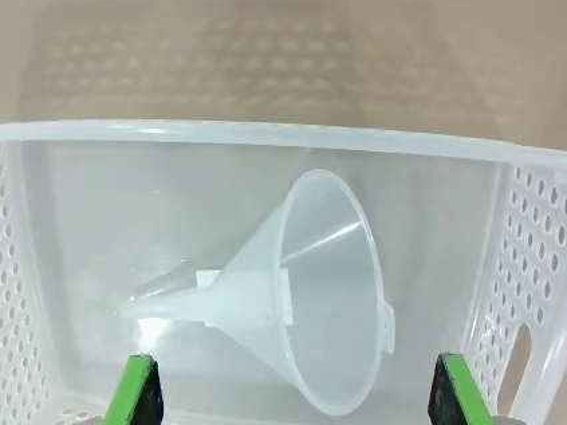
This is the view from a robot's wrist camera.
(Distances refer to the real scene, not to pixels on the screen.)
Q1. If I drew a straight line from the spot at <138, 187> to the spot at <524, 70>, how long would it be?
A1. 0.203 metres

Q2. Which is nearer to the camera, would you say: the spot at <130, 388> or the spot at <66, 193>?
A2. the spot at <130, 388>

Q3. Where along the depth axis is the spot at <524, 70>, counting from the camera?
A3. 0.207 metres

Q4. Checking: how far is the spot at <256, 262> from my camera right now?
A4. 0.253 metres

